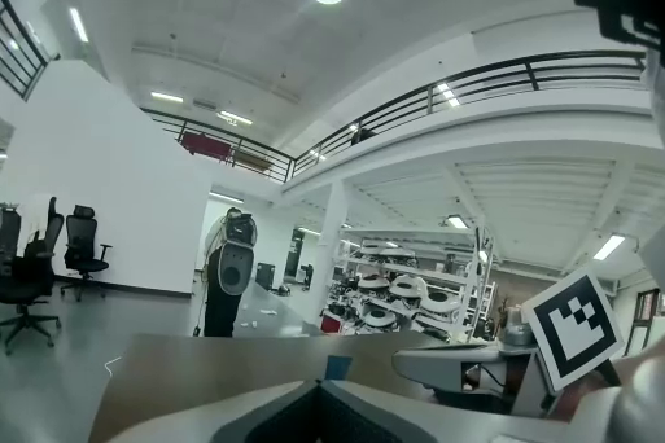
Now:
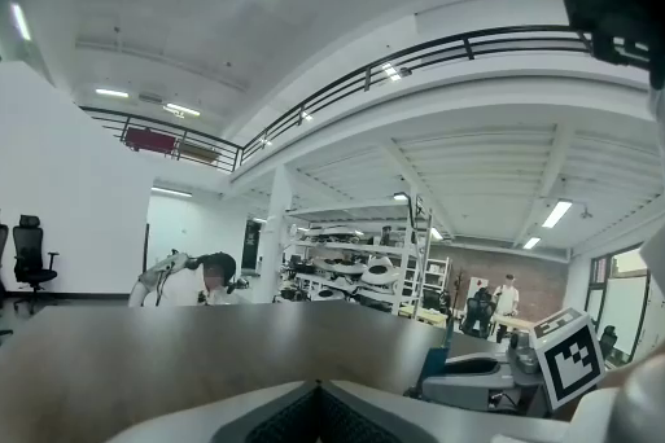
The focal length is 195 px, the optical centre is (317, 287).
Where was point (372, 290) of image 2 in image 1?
[431, 317]
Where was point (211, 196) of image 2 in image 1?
[262, 204]
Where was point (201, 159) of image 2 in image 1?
[254, 168]
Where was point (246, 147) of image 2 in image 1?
[299, 158]
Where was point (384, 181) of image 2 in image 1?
[439, 202]
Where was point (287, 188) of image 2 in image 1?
[343, 204]
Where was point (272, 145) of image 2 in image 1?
[328, 160]
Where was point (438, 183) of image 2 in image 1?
[493, 207]
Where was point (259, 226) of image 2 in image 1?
[304, 235]
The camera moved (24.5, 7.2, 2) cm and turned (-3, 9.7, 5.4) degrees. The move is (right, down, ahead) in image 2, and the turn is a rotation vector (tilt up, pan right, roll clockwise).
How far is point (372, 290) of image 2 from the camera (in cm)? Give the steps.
Match in image 1: (431, 317)
Lens distortion: too large to triangulate
Depth ≈ 173.8 cm
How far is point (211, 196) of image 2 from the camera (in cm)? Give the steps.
Match in image 1: (262, 204)
Lens distortion: too large to triangulate
Depth ≈ 485.9 cm
